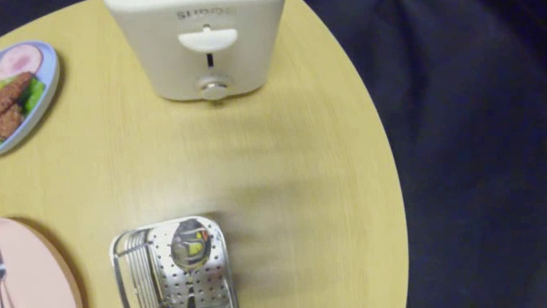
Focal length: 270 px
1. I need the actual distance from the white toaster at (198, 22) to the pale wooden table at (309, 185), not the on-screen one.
The Euclidean distance from the white toaster at (198, 22) to the pale wooden table at (309, 185) measures 0.209 meters.
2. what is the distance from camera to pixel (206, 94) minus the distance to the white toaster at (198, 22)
Pixel (206, 94) is farther from the camera than the white toaster at (198, 22) by 0.099 meters.
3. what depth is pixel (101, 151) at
The distance between the lens and pixel (101, 151) is 0.249 meters.
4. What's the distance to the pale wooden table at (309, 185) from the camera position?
Along the camera's viewing axis, the pale wooden table at (309, 185) is 0.289 meters out.
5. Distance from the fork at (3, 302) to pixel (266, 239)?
The distance of pixel (266, 239) from the fork at (3, 302) is about 0.340 meters.
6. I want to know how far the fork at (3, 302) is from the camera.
The fork at (3, 302) lies at roughly 0.144 meters from the camera.
